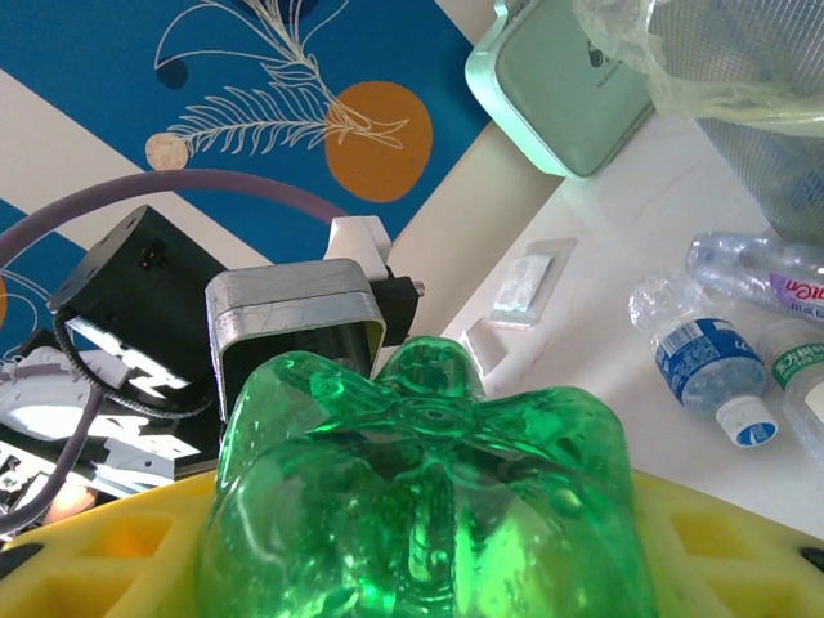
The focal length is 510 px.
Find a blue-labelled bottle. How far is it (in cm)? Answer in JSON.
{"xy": [713, 372], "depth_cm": 35.7}
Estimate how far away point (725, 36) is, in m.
0.25
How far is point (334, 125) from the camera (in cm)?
67.5
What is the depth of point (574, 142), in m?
0.66
